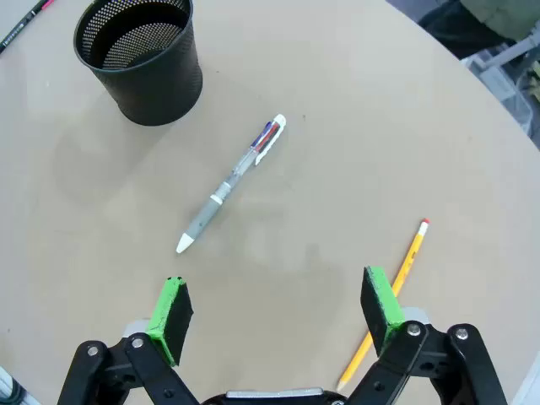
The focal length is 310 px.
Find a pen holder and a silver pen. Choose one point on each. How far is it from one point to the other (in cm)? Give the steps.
Pen holder: at (136, 44), depth ≈ 21.4 cm
Silver pen: at (261, 145), depth ≈ 24.8 cm
Gap in the image plane ≈ 13.7 cm
Depth gap = 24.8 − 21.4 = 3.4 cm
Straight-line distance = √(gap in the image plane² + depth gap²) = √(13.7² + 3.4²) = 14.1 cm
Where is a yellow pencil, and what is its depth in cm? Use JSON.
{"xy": [363, 350], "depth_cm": 24.8}
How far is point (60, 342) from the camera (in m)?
0.213
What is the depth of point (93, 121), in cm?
23.4
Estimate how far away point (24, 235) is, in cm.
21.5
